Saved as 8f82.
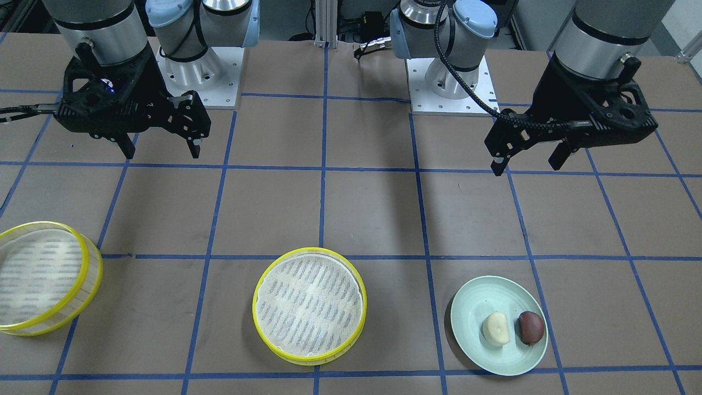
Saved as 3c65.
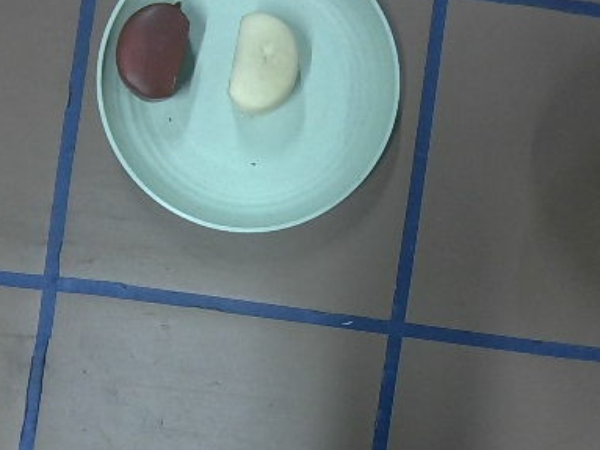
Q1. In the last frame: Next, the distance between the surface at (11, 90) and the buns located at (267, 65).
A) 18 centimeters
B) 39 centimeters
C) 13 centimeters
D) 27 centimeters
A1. A

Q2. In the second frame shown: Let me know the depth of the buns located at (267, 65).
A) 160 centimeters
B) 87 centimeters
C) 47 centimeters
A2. C

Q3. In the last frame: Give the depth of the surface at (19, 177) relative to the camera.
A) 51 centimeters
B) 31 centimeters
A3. A

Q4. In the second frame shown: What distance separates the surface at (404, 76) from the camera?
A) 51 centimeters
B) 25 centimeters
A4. A

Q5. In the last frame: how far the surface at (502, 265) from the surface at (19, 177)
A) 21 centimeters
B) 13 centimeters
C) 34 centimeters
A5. C

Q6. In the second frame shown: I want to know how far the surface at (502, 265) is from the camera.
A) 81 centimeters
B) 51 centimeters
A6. B

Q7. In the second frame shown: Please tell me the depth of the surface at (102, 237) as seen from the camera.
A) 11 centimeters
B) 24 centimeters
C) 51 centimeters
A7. C

